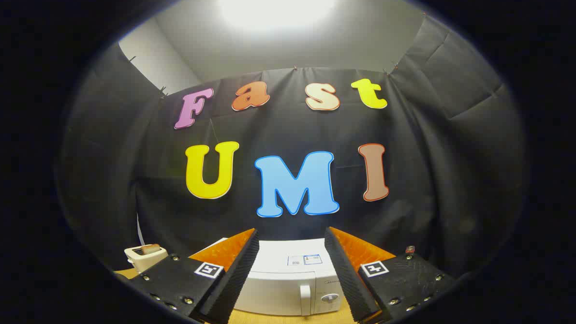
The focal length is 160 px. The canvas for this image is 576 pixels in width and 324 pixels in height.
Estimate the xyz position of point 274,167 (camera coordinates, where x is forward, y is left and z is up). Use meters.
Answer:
(0.668, 0.055, -0.024)

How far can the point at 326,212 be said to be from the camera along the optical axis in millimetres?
594

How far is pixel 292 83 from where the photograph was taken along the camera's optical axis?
827mm

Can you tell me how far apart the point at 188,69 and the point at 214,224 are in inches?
94.71

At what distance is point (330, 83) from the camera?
2.676 feet

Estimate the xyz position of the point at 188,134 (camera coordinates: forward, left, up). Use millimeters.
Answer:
(762, 563, 185)

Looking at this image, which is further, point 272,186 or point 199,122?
point 199,122

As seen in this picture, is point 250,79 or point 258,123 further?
point 250,79

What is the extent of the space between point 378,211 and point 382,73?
3.522 ft

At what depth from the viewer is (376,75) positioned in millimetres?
825

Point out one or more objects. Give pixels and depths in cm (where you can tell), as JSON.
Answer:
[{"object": "white handle", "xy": [305, 293]}, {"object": "round knob", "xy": [329, 298]}, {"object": "white microwave", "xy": [289, 276], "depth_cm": 25.1}, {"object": "white toaster", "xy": [143, 255]}, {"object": "wooden table", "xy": [280, 322]}]

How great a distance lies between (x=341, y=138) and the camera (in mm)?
681

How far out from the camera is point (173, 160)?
70.9 centimetres

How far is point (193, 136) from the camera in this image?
0.757m

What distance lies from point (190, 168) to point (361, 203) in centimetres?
82.4

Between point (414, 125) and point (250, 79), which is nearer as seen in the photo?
point (414, 125)

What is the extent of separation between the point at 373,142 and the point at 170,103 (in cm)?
133.0

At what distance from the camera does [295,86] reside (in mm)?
818
